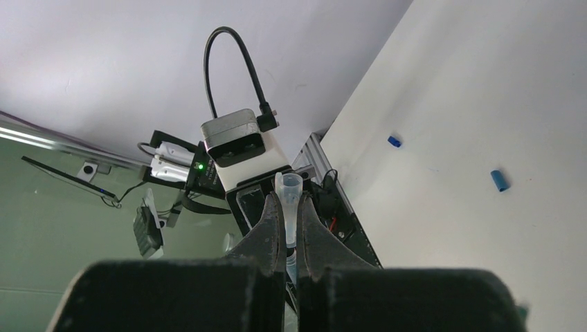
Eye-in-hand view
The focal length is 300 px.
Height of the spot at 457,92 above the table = 0.000 metres
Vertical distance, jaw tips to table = 0.373 metres
